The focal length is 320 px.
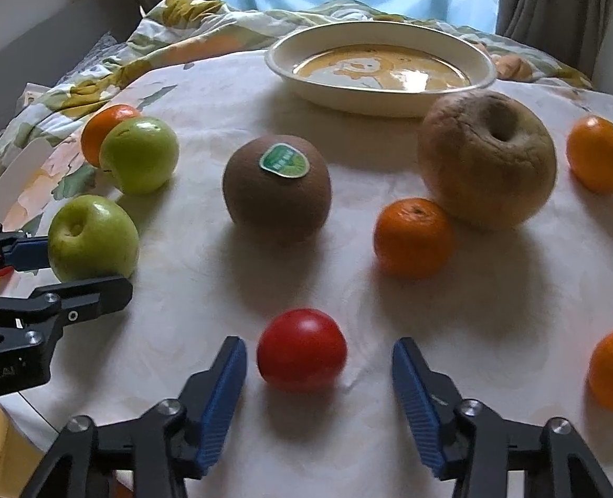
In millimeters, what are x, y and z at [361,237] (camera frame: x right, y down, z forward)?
(27, -6, 157)

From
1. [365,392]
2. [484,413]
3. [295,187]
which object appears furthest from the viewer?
[295,187]

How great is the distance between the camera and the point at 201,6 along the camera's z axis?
82.5cm

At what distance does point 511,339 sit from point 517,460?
7.0cm

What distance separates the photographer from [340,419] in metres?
0.11

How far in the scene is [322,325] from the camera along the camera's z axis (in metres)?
0.11

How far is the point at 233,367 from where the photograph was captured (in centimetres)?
10.5

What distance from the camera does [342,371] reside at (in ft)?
0.39

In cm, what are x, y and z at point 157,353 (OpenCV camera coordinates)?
(-6.9, 4.7, 13.2)

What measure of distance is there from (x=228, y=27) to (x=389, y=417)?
0.99 metres

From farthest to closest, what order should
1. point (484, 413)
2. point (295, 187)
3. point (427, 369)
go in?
point (295, 187) > point (427, 369) > point (484, 413)

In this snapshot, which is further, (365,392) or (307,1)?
(307,1)

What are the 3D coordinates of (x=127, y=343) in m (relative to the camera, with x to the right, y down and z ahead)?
(-0.088, 0.045, 0.136)

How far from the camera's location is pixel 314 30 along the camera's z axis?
285 millimetres

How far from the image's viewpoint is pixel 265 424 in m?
0.11

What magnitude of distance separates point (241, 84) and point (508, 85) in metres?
0.27

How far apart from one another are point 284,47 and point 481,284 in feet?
0.88

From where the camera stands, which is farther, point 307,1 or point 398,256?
point 307,1

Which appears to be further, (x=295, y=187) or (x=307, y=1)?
(x=307, y=1)

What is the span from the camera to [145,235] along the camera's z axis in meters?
0.18

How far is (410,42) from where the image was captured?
0.935 feet

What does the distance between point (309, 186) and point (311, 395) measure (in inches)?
3.38

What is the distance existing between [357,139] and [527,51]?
1101 millimetres
